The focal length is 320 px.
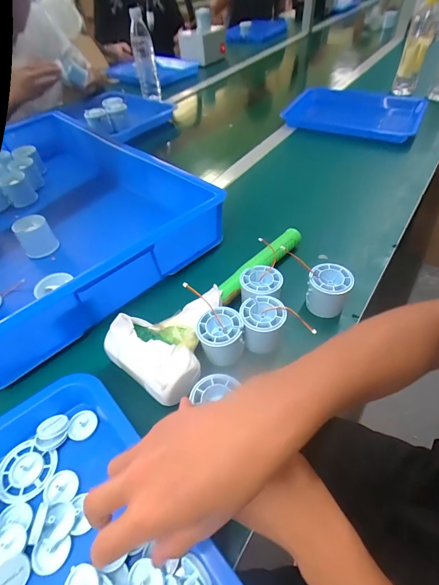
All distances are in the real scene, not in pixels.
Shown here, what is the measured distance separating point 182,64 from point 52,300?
4.792 ft

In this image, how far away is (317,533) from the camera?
236 millimetres

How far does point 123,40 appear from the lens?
163.1 centimetres

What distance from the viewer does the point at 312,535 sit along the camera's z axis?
236mm

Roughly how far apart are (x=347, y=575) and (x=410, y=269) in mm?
1745

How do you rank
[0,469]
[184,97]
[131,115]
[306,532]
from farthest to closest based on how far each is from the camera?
[184,97] > [131,115] > [0,469] > [306,532]

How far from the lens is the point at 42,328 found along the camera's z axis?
0.392 metres

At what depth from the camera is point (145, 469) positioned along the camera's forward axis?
0.198 meters

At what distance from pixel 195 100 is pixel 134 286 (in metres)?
1.195

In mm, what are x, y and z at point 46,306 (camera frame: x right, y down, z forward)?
(-206, 17, 380)

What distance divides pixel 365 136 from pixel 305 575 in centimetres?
86.6

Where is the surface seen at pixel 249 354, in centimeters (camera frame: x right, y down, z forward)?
(3.8, 7.9, 40.1)

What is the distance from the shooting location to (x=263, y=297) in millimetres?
396

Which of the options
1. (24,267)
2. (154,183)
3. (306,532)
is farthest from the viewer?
(154,183)

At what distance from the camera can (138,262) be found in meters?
0.445

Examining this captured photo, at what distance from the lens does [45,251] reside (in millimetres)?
561

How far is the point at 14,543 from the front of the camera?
269 millimetres

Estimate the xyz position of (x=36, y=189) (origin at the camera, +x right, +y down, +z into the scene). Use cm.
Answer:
(-39.9, -22.5, 70.3)

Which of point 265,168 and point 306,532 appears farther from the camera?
point 265,168

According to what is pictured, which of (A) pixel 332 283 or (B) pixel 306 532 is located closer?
(B) pixel 306 532

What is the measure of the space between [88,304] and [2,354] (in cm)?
10.9

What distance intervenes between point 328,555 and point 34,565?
0.791 ft
